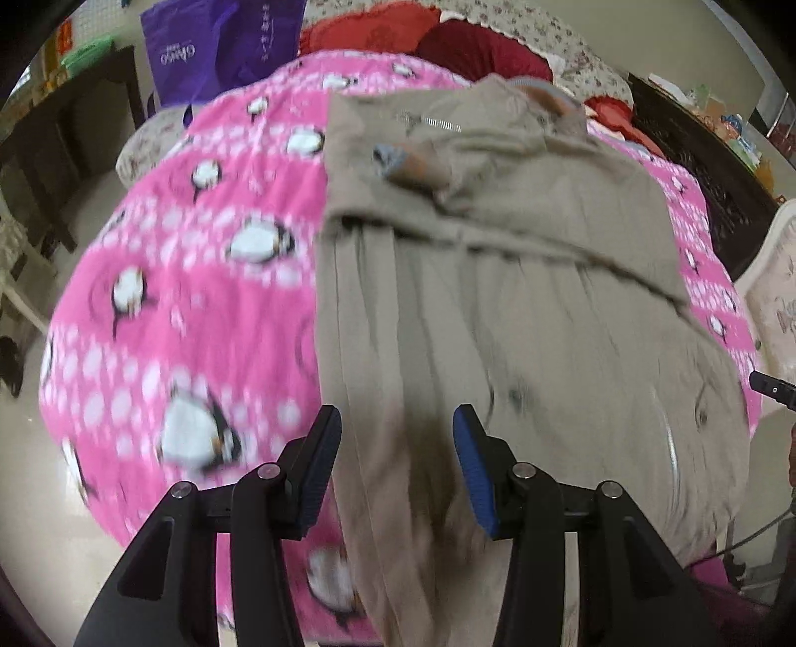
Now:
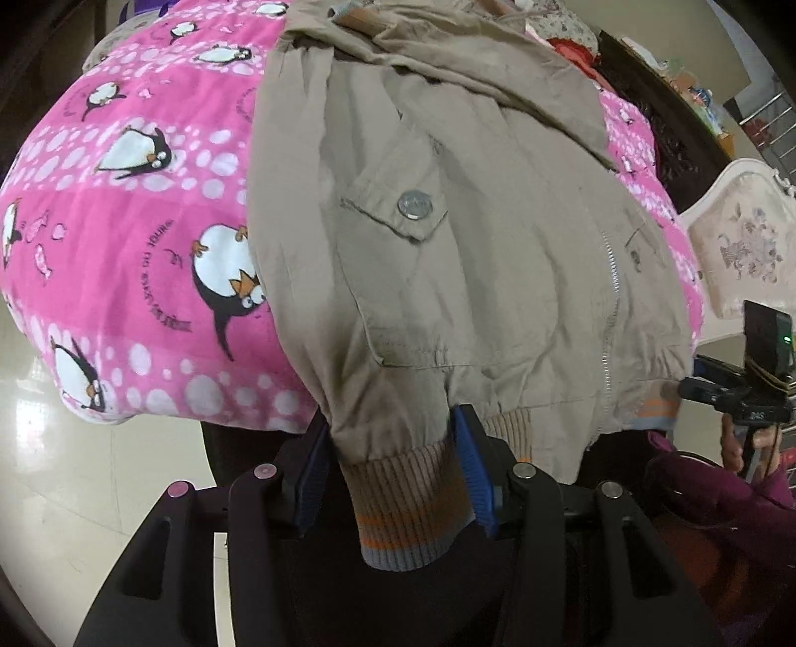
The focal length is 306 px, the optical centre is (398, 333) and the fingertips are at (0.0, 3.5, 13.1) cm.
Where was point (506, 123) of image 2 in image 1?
[588, 299]
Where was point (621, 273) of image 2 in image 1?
[683, 469]
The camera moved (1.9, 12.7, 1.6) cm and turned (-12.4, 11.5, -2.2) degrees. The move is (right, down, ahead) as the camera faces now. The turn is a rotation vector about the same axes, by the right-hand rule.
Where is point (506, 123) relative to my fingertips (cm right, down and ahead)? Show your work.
In image 1: (588, 299)
Lens distortion: too large to triangulate
Estimated depth ≈ 20.9 cm
Right of the camera ≈ 9.5 cm
Down from the camera ≈ -18.4 cm
Offset = (right, down, depth) - fingertips = (9.5, -18.4, 20.9) - (0.0, 3.5, 13.1) = (9.5, -21.9, 7.8) cm
Is that point where the fingertips would close? no
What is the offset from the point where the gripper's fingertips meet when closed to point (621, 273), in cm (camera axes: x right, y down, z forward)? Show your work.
In image 1: (683, 469)
Lens distortion: too large to triangulate
Estimated depth ≈ 17.9 cm
Right of the camera ≈ 16.4 cm
Down from the camera ≈ -4.4 cm
Offset = (right, down, depth) - fingertips = (16.4, -4.4, 17.9) - (0.0, 3.5, 13.1) = (16.4, -7.9, 4.8) cm
Is that point where the fingertips would close? no
